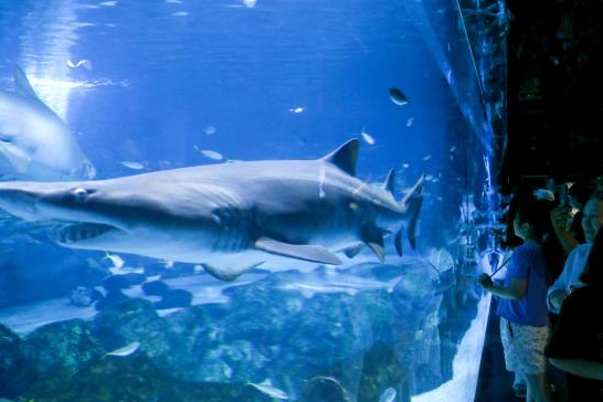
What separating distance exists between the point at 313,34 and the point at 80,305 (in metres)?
15.4

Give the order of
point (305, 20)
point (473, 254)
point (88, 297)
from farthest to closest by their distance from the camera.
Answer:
point (305, 20), point (88, 297), point (473, 254)

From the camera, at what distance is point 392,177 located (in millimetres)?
5255

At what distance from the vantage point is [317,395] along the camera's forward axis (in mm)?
4256

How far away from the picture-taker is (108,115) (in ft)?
165

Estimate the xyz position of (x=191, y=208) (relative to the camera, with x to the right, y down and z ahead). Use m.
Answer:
(-0.65, 0.04, 2.92)

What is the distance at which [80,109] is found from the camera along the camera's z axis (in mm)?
42373

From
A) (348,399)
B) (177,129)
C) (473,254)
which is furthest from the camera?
(177,129)

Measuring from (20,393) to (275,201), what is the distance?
4011 millimetres

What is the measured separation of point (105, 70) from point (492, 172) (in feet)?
80.8

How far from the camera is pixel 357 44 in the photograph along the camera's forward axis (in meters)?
23.3

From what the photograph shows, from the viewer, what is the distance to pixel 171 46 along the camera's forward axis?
24.3 m

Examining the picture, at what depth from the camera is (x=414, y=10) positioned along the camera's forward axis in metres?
6.49

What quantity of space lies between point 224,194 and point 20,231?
11038 mm

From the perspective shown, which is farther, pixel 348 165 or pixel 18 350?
pixel 18 350

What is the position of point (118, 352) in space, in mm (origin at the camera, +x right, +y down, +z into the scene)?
(-1825, 1517, 4968)

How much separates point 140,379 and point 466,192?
5.80 meters

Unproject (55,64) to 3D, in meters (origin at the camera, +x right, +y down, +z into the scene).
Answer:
(-12.12, -6.75, 24.30)

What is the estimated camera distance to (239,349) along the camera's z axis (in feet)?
17.8

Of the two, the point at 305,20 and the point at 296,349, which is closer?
the point at 296,349

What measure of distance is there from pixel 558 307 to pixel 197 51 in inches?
976

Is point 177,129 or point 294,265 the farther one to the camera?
point 177,129

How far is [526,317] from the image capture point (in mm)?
3485
